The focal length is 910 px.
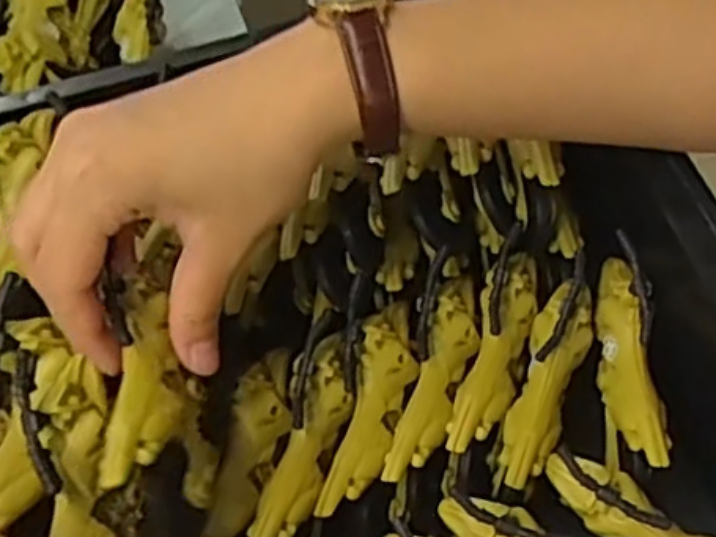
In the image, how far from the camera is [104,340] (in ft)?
1.089

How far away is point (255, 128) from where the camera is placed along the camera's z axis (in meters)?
0.312

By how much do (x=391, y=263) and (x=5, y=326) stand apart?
152mm

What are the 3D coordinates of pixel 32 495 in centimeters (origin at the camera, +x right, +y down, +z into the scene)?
(-10.9, 8.0, 33.4)

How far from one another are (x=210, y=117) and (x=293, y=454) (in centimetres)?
13.3

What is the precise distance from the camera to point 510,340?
0.381 meters

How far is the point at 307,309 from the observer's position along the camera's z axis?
41.4cm

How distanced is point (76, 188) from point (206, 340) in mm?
73

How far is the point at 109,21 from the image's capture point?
22.31 inches

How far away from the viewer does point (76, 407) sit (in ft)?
1.098

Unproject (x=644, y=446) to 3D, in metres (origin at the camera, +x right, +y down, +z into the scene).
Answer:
(0.112, 0.070, 0.339)

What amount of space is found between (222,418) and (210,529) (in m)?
0.044

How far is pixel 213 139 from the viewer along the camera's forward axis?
31.1 centimetres

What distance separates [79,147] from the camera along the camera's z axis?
0.991 feet

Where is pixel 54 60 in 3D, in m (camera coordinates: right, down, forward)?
(-0.149, -0.103, 0.524)

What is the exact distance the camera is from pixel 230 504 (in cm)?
36.4
